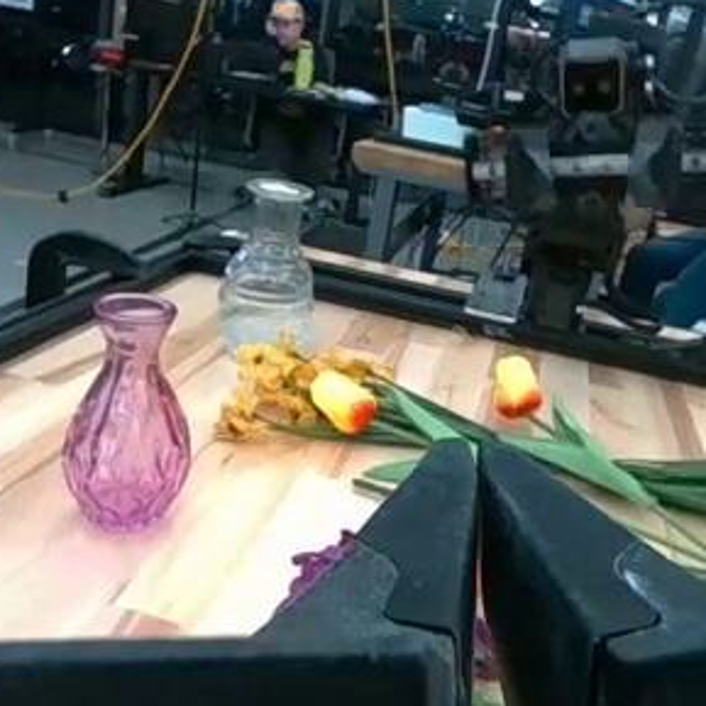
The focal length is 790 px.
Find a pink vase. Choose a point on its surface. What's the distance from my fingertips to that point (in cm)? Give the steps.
Where the fingertips would meet: pixel (474, 480), depth ~ 11.0 cm
Pink vase: pixel (130, 440), depth ~ 36.8 cm
Forward = object depth - fingertip depth = 36.8 - 11.0 = 25.8 cm
Right of the fingertips ~ -13.6 cm
Down from the fingertips ~ 2.7 cm
Total distance = sqrt(forward**2 + right**2 + down**2) = sqrt(25.8**2 + (-13.6)**2 + 2.7**2) = 29.3 cm
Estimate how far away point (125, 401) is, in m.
0.366
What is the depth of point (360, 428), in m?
0.509
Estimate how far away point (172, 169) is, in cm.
447.7
